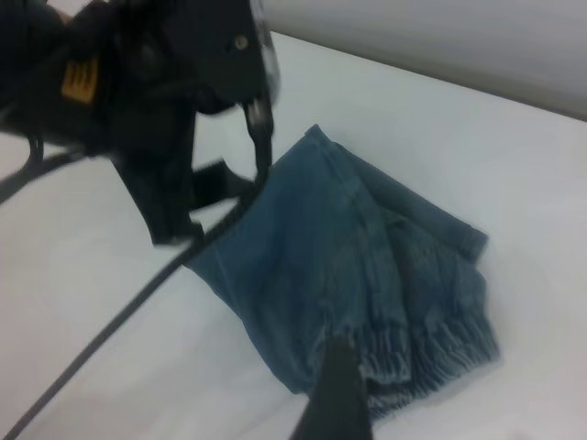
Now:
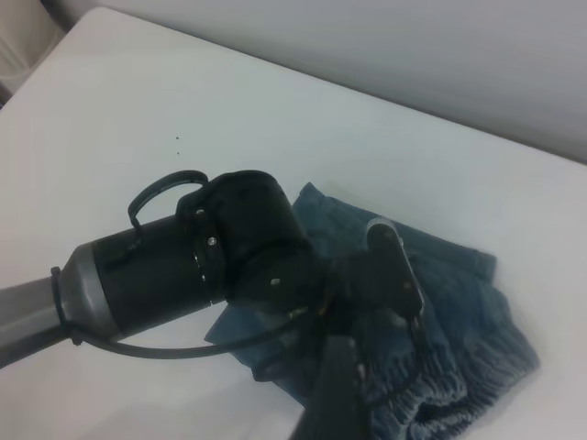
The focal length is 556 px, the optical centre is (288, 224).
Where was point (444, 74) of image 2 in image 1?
[437, 29]
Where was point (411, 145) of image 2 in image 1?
[404, 107]
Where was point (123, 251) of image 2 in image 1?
moved
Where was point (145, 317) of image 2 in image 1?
moved
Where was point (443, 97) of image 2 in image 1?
[438, 54]
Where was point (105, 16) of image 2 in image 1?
out of view
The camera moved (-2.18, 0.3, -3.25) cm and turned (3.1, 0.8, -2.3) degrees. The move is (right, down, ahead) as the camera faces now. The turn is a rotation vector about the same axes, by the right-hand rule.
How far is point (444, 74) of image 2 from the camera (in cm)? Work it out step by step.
Match in image 1: (437, 29)
Lens distortion: small
Corrected for the turn = (437, 29) rotated by (-3.1, -0.8, 2.3) degrees = (433, 69)
Disparity in x = 433 - 444 = -11 px
Pixels from centre = 433 - 288 = 145 px
Depth = (focal length · move right - pixels from centre · move ahead) / disparity = (556 · (-2.18) - 145 · (-3.25)) / (-11) = (-1212.08 - (-471.25)) / (-11) = -740.83 / (-11) = 67.3 cm
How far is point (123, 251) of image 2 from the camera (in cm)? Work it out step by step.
Match in image 1: it moved, so can't triangulate
Estimated depth ≈ 34.1 cm
